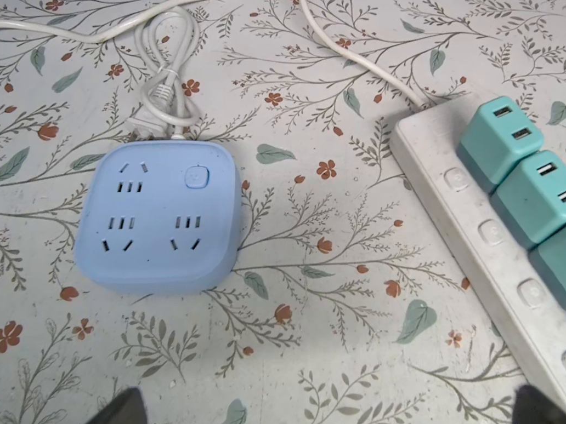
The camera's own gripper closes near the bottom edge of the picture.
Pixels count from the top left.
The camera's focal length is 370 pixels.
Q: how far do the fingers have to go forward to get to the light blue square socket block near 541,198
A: 13 cm more.
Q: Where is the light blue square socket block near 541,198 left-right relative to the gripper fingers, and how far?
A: About 12 cm to the right, I think.
